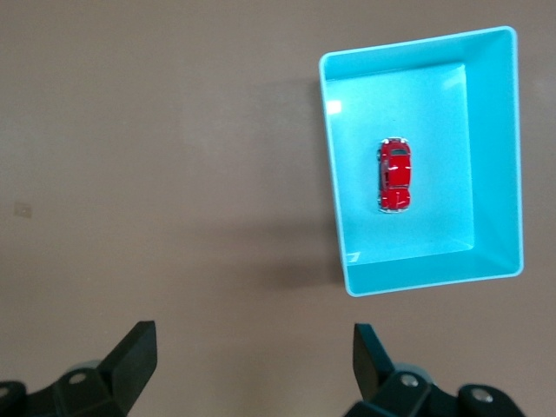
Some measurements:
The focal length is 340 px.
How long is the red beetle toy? 0.109 m
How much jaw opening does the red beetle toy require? 0.044 m
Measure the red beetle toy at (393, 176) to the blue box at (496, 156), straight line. 0.138 m
